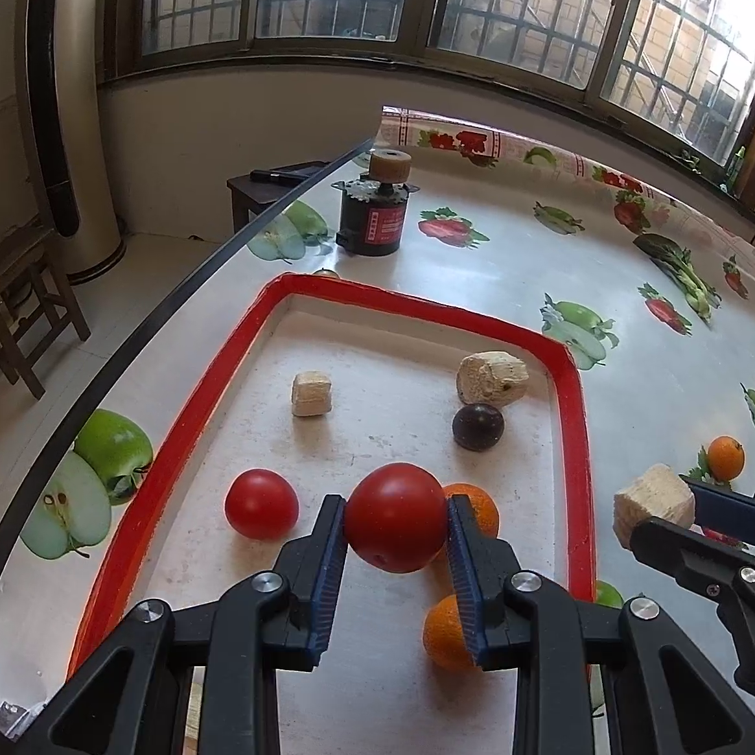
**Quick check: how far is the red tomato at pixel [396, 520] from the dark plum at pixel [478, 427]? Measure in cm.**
about 11.4 cm

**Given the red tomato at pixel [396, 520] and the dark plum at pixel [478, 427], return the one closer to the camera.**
the red tomato

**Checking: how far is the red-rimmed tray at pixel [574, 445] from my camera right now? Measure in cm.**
about 21.4 cm

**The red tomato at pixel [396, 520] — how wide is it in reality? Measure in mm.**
about 29 mm

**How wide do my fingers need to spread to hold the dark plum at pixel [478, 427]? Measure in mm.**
about 29 mm

